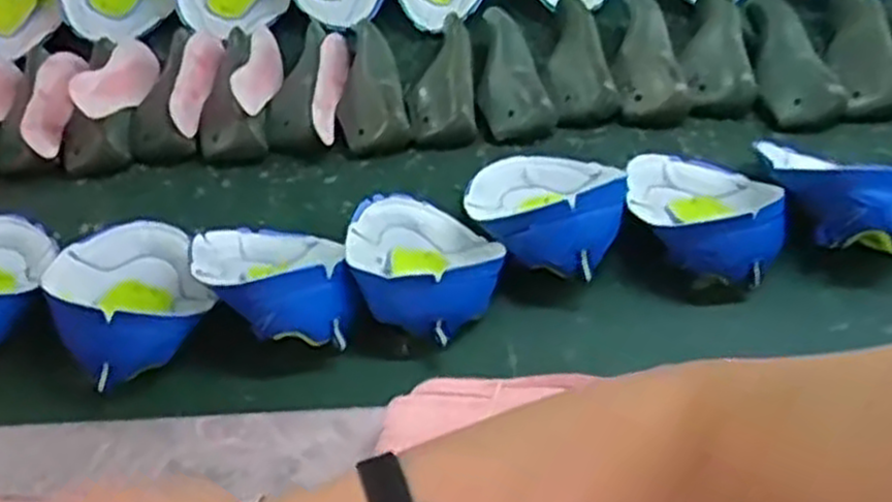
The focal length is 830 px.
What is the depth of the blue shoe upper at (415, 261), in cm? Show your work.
Opposite edges: (345, 239), (492, 298)
True span ~ 15.4 cm
Span in the image = sqrt((492 - 345)**2 + (298 - 239)**2) = 158 px
Depth = focal length * true span / span in the image = 830 * 15.4 / 158 = 80.9 cm
